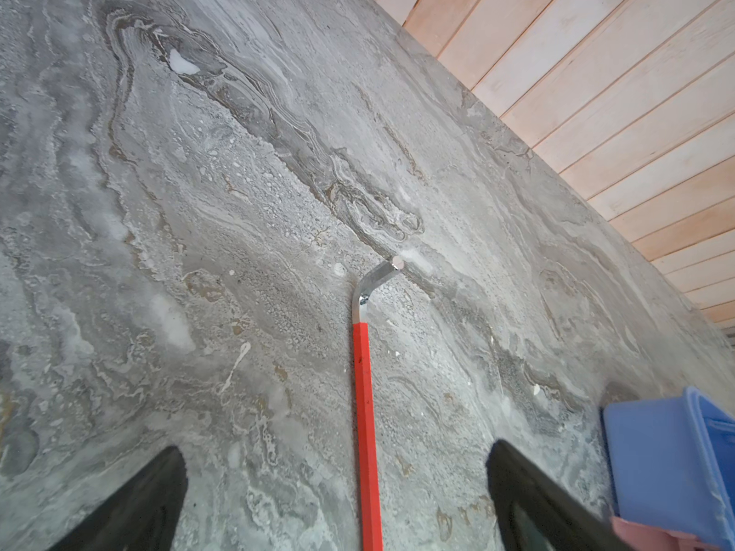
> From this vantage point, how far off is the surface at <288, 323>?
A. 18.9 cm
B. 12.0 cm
A
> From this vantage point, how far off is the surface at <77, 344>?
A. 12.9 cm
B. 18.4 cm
A
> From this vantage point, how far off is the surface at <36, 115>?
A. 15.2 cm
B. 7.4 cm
A
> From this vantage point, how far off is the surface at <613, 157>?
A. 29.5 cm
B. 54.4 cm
B
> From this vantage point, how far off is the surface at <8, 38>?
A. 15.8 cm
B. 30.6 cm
A
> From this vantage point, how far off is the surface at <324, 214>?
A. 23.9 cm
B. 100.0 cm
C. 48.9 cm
A
